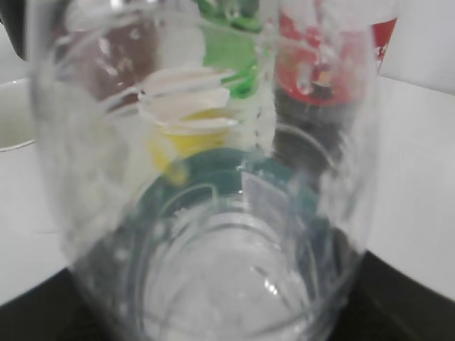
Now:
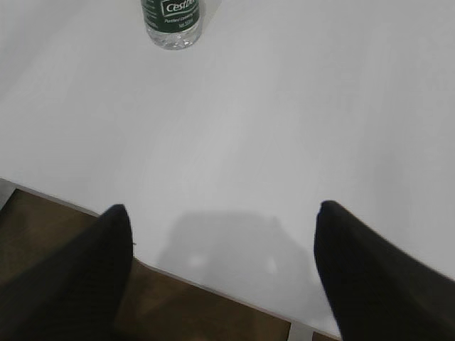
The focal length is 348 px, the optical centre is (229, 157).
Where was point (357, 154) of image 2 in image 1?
out of view
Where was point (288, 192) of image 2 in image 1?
out of view
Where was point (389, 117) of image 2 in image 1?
out of view
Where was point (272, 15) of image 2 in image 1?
out of view
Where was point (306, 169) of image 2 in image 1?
out of view
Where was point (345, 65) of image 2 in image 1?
out of view
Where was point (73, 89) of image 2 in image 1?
out of view
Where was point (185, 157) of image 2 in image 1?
out of view
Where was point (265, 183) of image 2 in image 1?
out of view
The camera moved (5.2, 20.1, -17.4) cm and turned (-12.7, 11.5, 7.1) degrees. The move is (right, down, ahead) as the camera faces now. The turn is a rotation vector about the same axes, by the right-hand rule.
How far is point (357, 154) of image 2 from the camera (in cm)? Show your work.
Match in image 1: out of view, so can't triangulate
Depth ≈ 32.8 cm
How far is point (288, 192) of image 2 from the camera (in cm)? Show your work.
Match in image 1: out of view, so can't triangulate
Depth ≈ 31.0 cm
